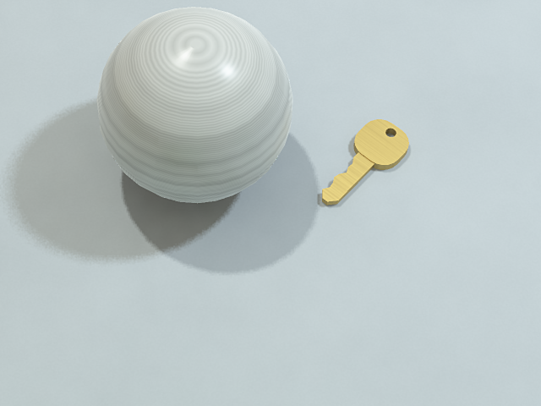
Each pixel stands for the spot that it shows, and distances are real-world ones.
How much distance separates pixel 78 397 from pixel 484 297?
14.3 centimetres

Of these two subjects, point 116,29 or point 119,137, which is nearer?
point 119,137

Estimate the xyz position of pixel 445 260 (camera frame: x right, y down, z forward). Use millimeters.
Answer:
(62, 20, 434)

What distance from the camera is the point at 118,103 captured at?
397 mm

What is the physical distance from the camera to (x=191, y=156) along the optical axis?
39.4cm

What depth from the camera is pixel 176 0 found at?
488 mm

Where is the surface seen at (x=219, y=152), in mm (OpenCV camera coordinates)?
(-16, -16, 394)

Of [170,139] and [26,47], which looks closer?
[170,139]

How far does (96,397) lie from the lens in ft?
1.314

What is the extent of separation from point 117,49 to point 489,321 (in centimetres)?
15.6

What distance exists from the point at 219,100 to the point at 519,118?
0.443ft

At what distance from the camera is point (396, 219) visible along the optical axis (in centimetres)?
44.1

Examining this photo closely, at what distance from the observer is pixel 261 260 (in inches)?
16.91

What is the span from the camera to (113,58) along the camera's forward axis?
0.406 metres

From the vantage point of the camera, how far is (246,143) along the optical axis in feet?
1.303

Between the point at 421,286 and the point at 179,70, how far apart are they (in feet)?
0.376

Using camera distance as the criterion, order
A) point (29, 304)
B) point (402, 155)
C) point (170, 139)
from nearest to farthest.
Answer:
point (170, 139), point (29, 304), point (402, 155)
